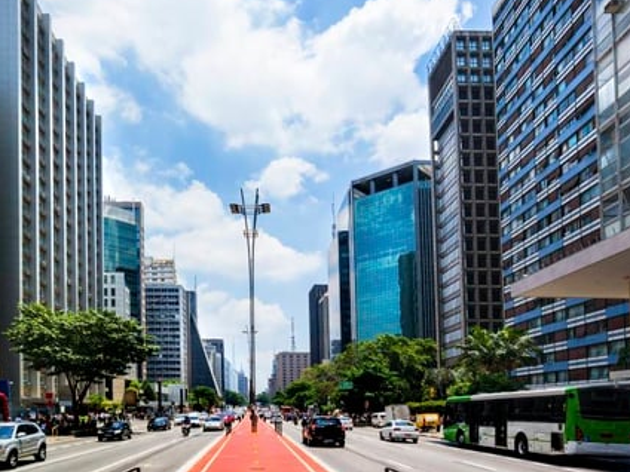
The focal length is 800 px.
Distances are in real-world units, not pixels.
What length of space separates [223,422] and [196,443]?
27.9 meters

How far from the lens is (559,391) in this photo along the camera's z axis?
99.5 feet

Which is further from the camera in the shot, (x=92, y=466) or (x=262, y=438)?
(x=262, y=438)

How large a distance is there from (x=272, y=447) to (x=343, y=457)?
27.6 feet

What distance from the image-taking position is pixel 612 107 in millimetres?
38139

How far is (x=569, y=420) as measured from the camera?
95.5 feet

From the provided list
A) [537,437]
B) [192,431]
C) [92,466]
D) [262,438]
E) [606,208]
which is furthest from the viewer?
[192,431]

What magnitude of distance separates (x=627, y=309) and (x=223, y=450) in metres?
51.2

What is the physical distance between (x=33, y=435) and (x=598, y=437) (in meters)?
20.9

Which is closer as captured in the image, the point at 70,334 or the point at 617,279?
the point at 617,279

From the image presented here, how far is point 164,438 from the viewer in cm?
5396

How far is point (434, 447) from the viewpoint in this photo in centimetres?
4094

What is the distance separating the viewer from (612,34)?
1505 inches

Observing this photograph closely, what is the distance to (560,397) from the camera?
98.2 feet

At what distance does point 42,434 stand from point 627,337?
5956 centimetres

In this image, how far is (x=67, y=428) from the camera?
62480mm

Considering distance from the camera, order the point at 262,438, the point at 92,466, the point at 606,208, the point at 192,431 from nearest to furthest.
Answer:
the point at 92,466 → the point at 606,208 → the point at 262,438 → the point at 192,431

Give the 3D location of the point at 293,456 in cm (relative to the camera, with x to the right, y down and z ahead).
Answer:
(-87, 882, 3172)

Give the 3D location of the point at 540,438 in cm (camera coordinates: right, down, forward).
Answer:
(882, 797, 3178)

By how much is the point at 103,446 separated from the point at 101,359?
16.2 metres

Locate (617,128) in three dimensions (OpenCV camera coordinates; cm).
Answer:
(1368, -487, 3735)

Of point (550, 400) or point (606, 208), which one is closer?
point (550, 400)

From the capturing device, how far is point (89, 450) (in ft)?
128
